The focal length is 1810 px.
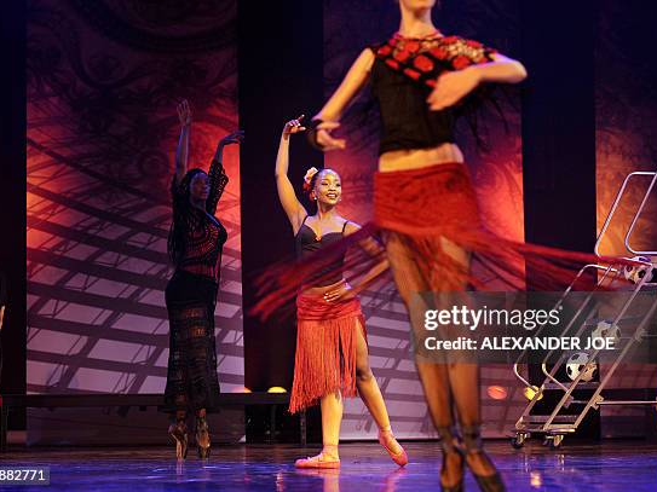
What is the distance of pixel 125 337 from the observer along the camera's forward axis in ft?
45.2

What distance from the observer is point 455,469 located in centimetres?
466

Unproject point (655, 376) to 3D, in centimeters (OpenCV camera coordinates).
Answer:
(252, 101, 1390)

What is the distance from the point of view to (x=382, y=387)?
13.7 m

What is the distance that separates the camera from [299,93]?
13.4m

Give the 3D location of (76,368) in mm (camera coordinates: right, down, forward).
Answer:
(-1911, 928, 13722)

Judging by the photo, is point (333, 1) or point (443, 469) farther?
point (333, 1)

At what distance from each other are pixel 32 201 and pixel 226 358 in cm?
191

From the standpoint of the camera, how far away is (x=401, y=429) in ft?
45.2

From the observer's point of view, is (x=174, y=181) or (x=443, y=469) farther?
(x=174, y=181)

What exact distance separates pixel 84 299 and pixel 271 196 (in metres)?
1.64

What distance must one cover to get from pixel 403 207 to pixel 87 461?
5716 millimetres

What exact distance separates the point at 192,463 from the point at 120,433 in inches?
175

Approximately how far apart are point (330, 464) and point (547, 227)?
5042 millimetres

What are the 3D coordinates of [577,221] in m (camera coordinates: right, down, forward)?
(1.84, -0.18, 13.33)

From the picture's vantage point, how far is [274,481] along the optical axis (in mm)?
7411

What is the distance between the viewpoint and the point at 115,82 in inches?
552

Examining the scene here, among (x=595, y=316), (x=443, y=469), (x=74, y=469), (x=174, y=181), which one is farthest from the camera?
(x=595, y=316)

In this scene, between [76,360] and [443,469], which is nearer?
[443,469]

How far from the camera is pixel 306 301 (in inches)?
358

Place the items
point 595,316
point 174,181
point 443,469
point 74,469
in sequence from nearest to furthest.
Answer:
point 443,469
point 74,469
point 174,181
point 595,316

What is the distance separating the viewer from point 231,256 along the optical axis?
13.9 meters

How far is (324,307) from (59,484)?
2090 mm
